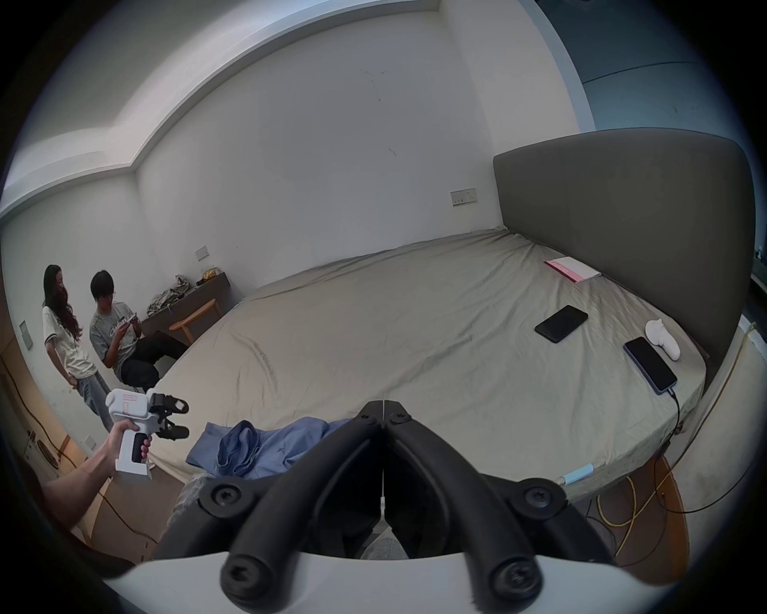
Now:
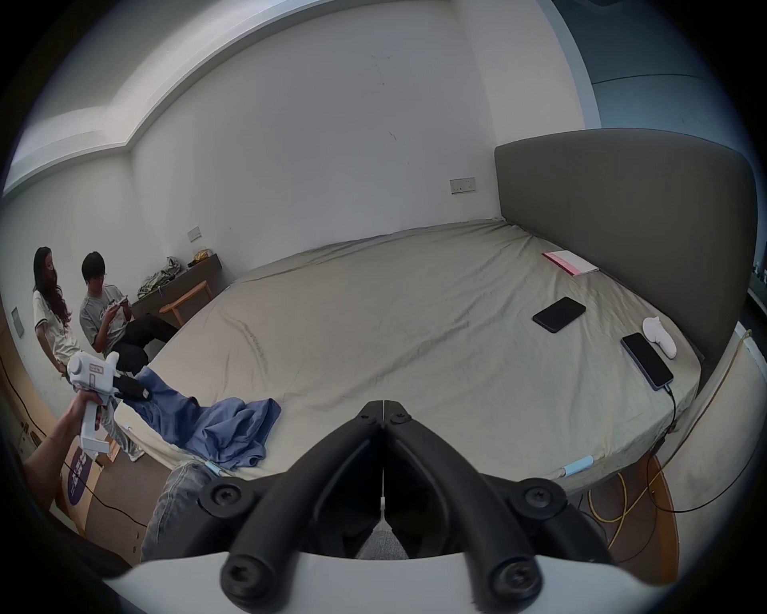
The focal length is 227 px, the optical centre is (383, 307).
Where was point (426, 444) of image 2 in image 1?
on the gripper
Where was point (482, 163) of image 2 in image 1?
[482, 173]
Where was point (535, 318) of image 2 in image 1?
[537, 328]
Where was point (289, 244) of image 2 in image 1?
[295, 262]
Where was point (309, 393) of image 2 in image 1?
[318, 409]
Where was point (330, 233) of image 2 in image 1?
[335, 249]
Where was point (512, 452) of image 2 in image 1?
[514, 462]
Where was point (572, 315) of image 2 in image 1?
[574, 324]
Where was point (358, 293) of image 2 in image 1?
[364, 310]
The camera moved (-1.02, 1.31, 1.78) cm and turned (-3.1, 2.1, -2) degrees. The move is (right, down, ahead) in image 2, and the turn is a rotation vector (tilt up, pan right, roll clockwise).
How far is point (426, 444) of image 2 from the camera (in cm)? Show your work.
In image 1: it moves with the camera, so can't triangulate
Depth ≈ 7.0 cm
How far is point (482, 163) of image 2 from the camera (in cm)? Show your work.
In image 1: (482, 173)
Lens distortion: too large to triangulate
Depth ≈ 120.1 cm
